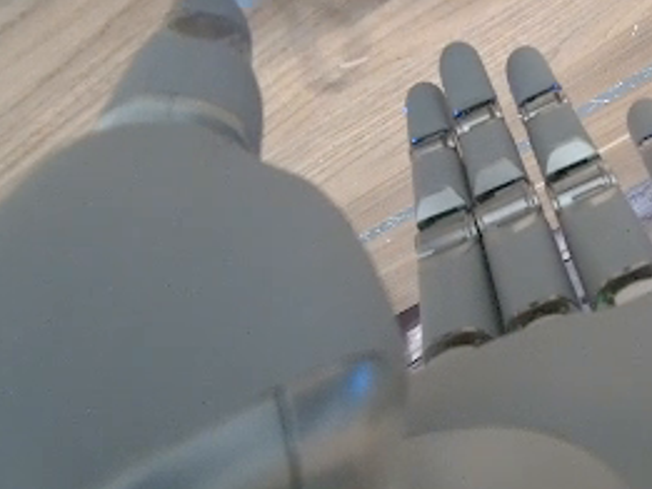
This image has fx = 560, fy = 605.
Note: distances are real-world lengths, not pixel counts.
est. distance the spot at (610, 38) to the spot at (365, 113) ... 5.7 in.
deeper of the spot at (365, 113) and the spot at (393, 188) ... The spot at (393, 188).
lens-to-spot at (410, 41) distance ... 9.5 in.
depth reading for the spot at (610, 38) ... 10.9 in.
the spot at (443, 38)/the spot at (578, 63) closer to camera ... The spot at (443, 38).
distance from the spot at (410, 41) to the spot at (613, 116) ... 8.6 in.
point-to-point distance the spot at (443, 38)–the spot at (578, 63) ... 4.1 in.
sensor-to-spot at (613, 116) distance ... 14.6 in.
